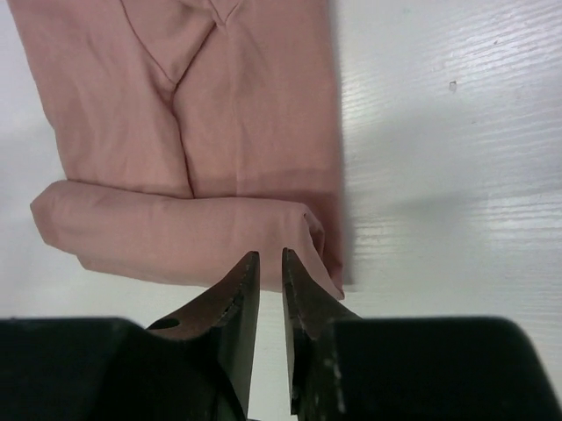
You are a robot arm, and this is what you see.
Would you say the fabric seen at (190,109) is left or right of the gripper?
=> Left
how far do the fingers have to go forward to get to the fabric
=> Roughly 12.1cm
